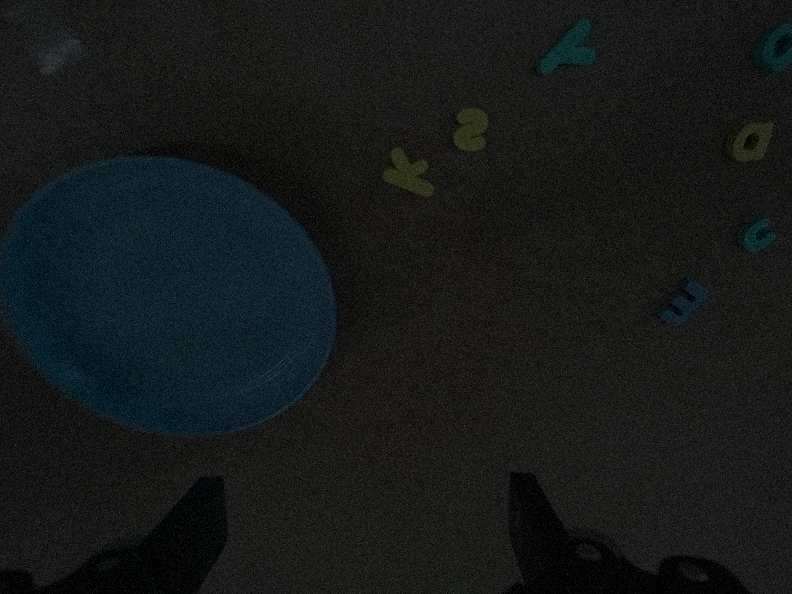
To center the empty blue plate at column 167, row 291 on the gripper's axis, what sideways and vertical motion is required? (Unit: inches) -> Left 5.6 inches, up 2.2 inches.
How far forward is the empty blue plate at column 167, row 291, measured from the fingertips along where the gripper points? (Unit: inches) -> ~6.0 inches.
